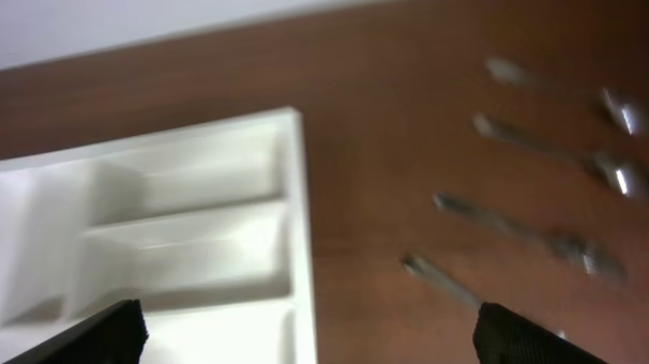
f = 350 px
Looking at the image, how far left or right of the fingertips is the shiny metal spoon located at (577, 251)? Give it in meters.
Probably 0.260 meters right.

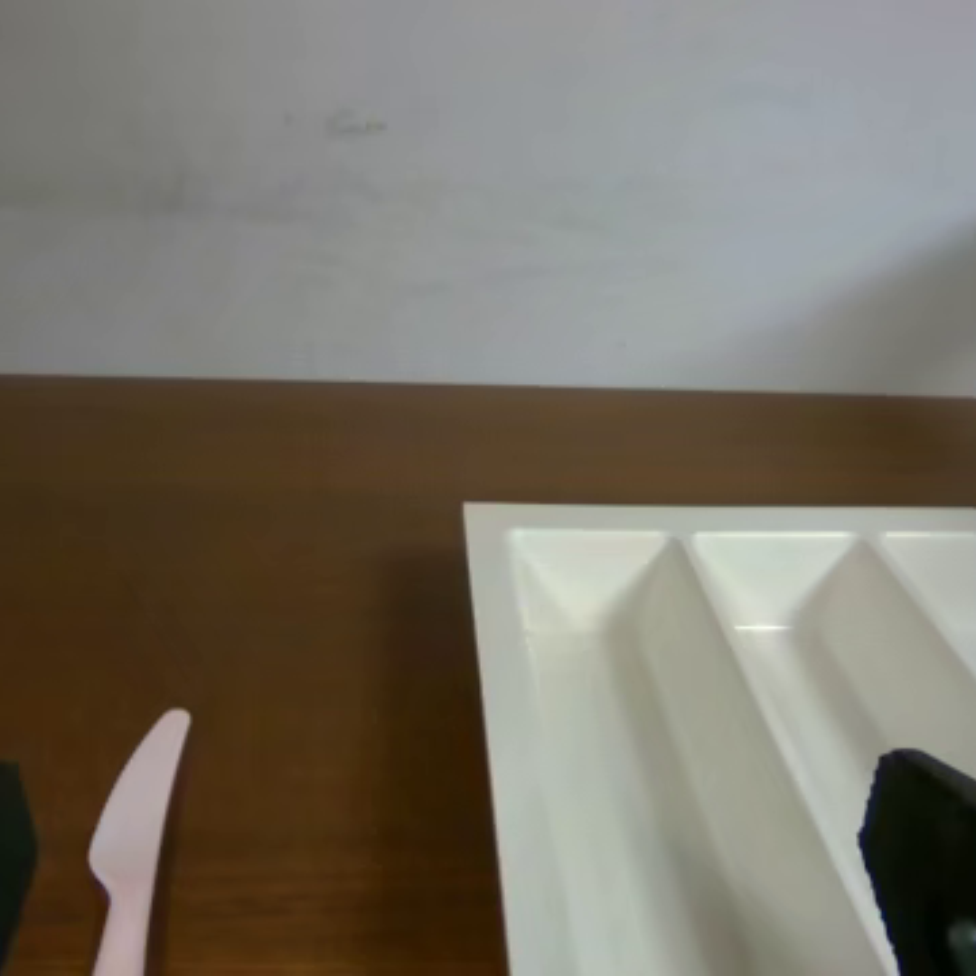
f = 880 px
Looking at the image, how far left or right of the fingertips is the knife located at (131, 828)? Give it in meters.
Probably 0.105 meters left.

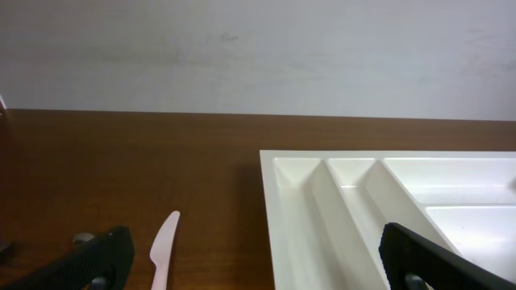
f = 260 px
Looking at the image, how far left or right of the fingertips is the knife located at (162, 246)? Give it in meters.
Probably 0.105 meters left.

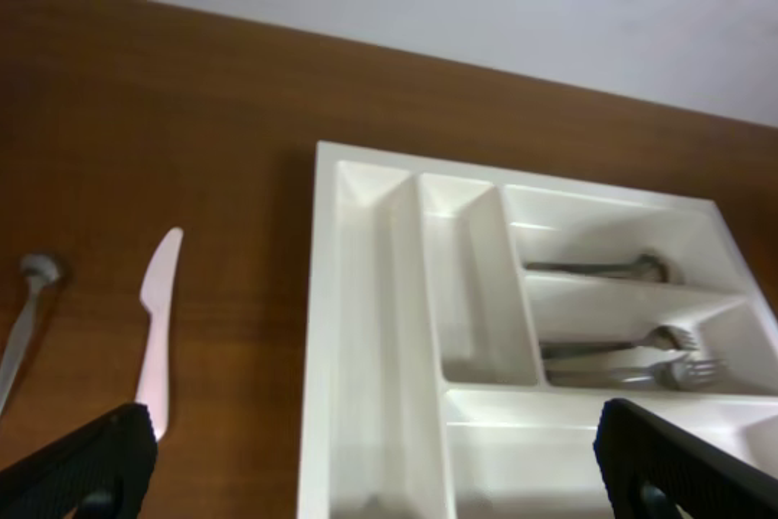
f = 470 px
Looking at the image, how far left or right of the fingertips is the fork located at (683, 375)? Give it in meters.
Probably 0.280 meters right.

